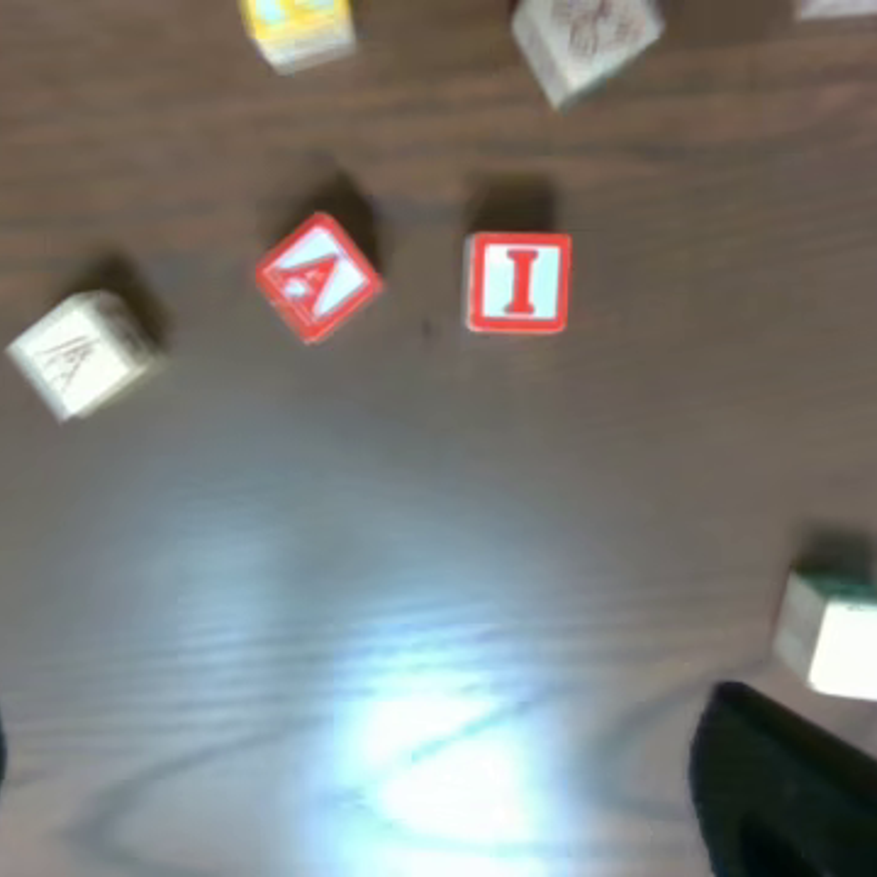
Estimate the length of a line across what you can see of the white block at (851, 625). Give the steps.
True size: about 3.9 cm
Edge pixels: (834, 696), (862, 585)
Apparent size = sqrt((862 - 834)^2 + (696 - 585)^2) = 114 px
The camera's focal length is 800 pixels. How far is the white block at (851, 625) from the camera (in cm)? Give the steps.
Distance from the camera = focal length * true size / apparent size = 800 * 3.9 / 114 = 27.4 cm
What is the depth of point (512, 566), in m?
0.293
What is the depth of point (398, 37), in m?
0.258
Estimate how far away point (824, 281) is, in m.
0.264
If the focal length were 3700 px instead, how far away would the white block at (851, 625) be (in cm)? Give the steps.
Distance from the camera = focal length * true size / apparent size = 3700 * 3.9 / 114 = 126.6 cm
